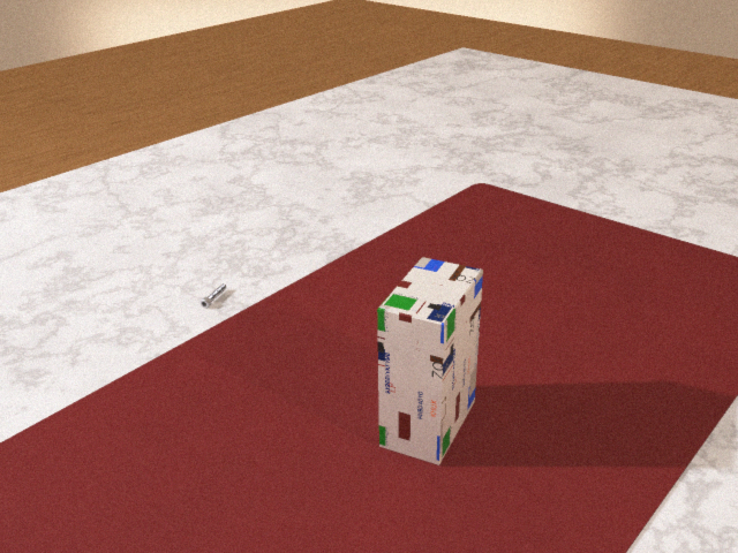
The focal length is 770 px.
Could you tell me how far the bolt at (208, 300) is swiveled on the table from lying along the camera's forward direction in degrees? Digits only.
23
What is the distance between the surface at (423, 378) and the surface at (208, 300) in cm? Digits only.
23.0
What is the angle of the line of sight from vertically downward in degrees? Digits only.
60
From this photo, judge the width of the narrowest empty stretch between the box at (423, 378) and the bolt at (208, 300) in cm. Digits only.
18.1
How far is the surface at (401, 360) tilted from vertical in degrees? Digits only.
0
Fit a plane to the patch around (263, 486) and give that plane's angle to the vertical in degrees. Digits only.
90
